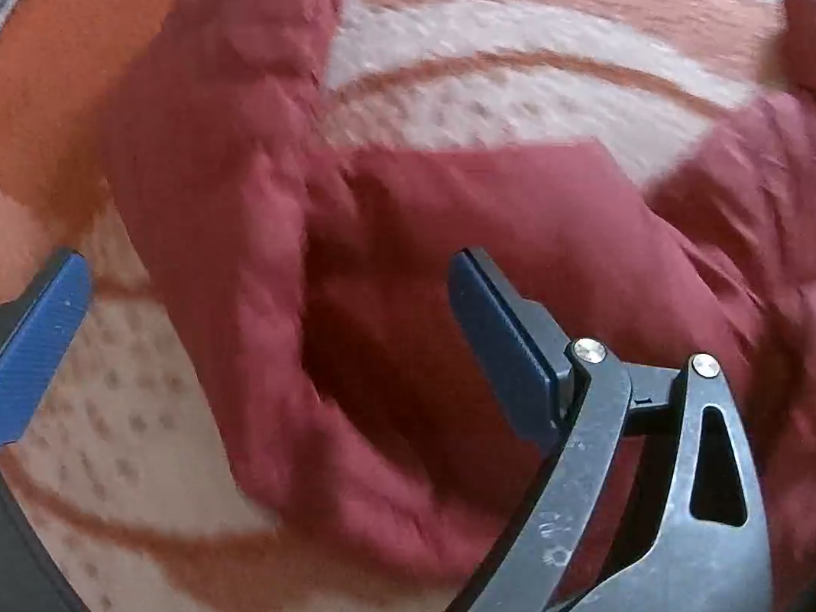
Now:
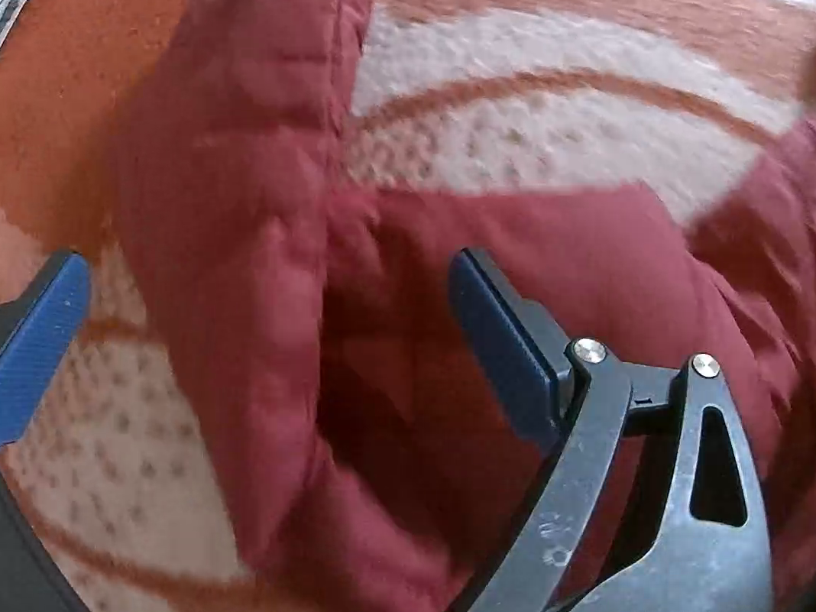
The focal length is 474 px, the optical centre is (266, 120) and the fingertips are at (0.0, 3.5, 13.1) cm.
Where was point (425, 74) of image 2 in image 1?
[396, 53]
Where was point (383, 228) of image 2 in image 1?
[358, 176]
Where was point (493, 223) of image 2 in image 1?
[462, 177]
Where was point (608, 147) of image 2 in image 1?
[566, 118]
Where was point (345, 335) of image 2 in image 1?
[327, 275]
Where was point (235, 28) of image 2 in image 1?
[222, 13]
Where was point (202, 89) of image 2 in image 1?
[191, 69]
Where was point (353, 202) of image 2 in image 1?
[330, 154]
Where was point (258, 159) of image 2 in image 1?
[242, 128]
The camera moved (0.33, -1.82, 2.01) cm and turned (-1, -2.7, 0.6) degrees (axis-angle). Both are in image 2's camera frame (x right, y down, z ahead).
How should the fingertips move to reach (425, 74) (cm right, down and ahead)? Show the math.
Same point in image 1: (396, 53)
Lens distortion: small
Corrected for the turn = (396, 53) rotated by (1, 2.7, -0.6) degrees = (420, 42)
Parallax in y = 42 − 74 = -32 px
Pixels from centre = 42 − 120 = -78 px
Depth = (focal length × move down − pixels from centre × move ahead) / parallax = (474 × (-1.82) − (-78) × 2.01) / (-32) = (-862.68 − (-156.78)) / (-32) = -705.9 / (-32) = 22.1 cm
Right of the camera ≈ 7.8 cm
Down from the camera ≈ -2.3 cm
Offset = (right, down, depth) − fingertips = (7.8, -2.3, 22.1) − (0.0, 3.5, 13.1) = (7.8, -5.8, 9.0) cm
Is that point where the fingertips would close? no
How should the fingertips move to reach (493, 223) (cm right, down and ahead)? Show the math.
Same point in image 1: (462, 177)
Lens distortion: too large to triangulate
Depth by eye ≈ 13.6 cm
Right of the camera ≈ 7.2 cm
Down from the camera ≈ 3.3 cm
Offset = (right, down, depth) − fingertips = (7.2, 3.3, 13.6) − (0.0, 3.5, 13.1) = (7.2, -0.2, 0.5) cm
Is that point where the fingertips would close? no
